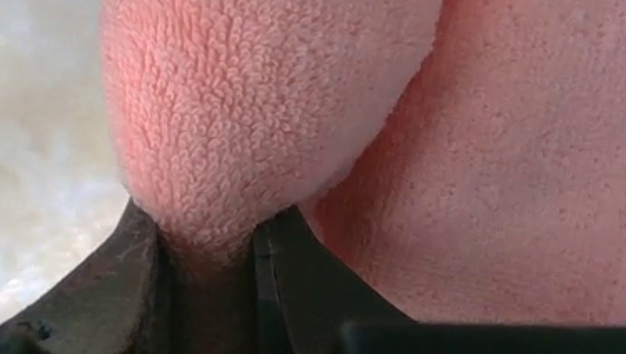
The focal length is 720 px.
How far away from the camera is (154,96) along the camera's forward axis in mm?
103

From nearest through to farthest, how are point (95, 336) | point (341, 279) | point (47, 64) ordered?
point (95, 336) < point (341, 279) < point (47, 64)

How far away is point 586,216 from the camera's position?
129 mm

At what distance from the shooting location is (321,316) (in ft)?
0.267

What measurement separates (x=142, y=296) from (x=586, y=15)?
0.266ft

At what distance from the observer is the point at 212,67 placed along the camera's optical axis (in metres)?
0.101

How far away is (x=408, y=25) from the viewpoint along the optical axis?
10.8 centimetres

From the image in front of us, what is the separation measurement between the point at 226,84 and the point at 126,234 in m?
0.028

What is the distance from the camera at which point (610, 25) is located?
0.116m

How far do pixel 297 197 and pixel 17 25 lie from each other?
0.108 metres

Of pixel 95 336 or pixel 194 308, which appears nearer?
pixel 95 336

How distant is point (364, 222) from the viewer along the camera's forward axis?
0.141 meters

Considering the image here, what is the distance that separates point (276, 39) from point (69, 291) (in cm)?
4.3

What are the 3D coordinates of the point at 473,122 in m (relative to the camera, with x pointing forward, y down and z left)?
(0.129, -0.010, -0.028)

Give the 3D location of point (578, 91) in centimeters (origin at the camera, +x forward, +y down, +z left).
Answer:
(12.2, -1.4, -4.3)

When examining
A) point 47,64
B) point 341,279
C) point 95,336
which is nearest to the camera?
point 95,336

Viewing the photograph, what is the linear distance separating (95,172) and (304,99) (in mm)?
97

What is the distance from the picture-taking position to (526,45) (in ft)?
0.400

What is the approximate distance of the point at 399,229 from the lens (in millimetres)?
140

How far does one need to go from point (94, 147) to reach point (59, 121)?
0.040 ft

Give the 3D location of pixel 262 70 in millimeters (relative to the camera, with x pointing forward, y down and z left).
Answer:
(102, -15, 7)

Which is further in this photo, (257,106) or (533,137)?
(533,137)

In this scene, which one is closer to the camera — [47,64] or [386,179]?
[386,179]
